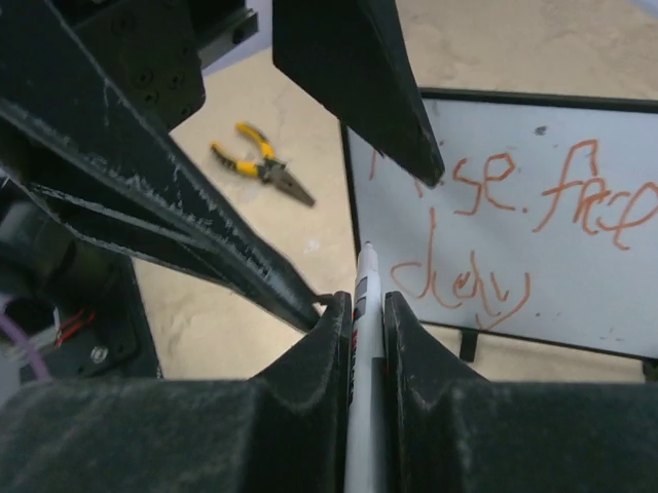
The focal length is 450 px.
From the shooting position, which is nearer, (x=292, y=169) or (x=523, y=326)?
(x=523, y=326)

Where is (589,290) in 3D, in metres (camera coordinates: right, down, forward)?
(0.183, 0.031, 0.294)

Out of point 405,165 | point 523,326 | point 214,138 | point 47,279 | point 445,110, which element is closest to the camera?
point 405,165

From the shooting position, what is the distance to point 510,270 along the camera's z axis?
305 mm

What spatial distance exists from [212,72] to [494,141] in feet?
1.66

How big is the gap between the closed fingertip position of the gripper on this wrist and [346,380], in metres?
0.04

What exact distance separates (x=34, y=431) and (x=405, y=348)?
0.244 ft

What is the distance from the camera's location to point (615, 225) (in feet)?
0.83

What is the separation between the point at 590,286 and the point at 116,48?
0.993ft

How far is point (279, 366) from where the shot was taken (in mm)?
100

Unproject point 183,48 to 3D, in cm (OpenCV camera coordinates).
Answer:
(-4.1, -5.6, 13.1)

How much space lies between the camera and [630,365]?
0.34 metres

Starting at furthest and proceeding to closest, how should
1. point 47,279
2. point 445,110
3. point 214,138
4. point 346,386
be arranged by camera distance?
point 214,138 > point 47,279 > point 445,110 > point 346,386

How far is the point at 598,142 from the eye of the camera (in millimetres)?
223

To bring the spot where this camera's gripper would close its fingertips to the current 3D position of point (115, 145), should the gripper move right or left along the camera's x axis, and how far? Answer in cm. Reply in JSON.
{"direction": "left", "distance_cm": 5.3}

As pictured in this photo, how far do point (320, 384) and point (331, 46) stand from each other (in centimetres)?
9.7

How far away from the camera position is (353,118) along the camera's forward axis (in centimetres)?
14.4

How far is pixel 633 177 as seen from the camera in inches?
9.00

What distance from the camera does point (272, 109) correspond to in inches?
22.79

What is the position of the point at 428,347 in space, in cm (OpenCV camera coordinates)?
(2.4, 2.5, 10.7)

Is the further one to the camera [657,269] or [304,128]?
[304,128]

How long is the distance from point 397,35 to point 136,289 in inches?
16.94

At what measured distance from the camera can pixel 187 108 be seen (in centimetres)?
14.9

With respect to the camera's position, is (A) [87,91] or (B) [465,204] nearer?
(A) [87,91]

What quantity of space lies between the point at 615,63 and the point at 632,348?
363mm

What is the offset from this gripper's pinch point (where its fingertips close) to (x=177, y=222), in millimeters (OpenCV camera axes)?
(-45, -33, -50)

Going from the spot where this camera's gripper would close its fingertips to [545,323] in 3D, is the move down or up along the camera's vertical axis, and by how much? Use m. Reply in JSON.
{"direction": "down", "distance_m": 0.032}
